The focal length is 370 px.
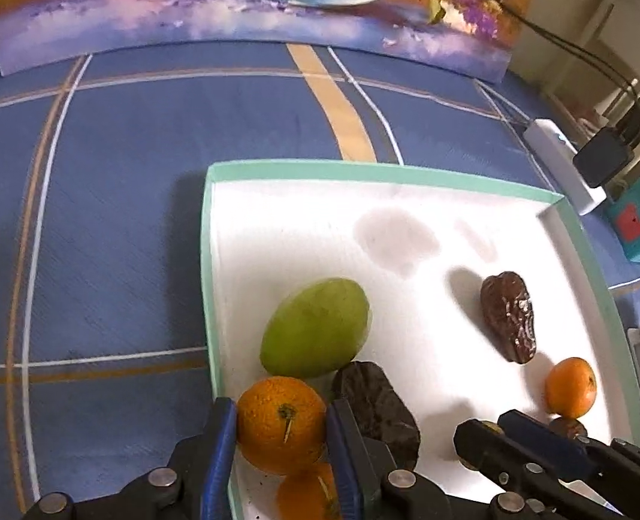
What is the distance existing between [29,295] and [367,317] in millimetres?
170

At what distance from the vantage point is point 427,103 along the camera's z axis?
326 millimetres

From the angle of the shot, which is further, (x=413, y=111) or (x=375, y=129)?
(x=413, y=111)

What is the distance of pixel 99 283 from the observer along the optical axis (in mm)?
160

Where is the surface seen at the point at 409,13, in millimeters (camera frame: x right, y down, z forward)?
(105, -273, 331)

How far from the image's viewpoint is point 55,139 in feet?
0.64

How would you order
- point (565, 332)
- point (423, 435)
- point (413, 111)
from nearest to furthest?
point (423, 435)
point (565, 332)
point (413, 111)

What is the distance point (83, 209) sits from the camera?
0.580 ft

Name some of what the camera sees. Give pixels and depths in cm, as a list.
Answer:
- orange (280,431): 11.0 cm
- white tray (391,170): 21.7 cm
- dark avocado (376,419): 13.6 cm
- green mango (314,327): 14.2 cm

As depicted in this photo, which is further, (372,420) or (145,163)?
(145,163)

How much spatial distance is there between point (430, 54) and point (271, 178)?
12.34 inches

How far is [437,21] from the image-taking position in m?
0.34

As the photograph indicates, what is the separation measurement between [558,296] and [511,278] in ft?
0.30

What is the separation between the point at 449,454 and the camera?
16.1 centimetres

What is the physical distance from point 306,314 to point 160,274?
0.08 meters

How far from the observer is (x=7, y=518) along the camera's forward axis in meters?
0.09

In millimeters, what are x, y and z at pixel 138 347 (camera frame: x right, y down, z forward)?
(-83, 39, 151)

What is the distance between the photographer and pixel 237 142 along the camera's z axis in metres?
0.23
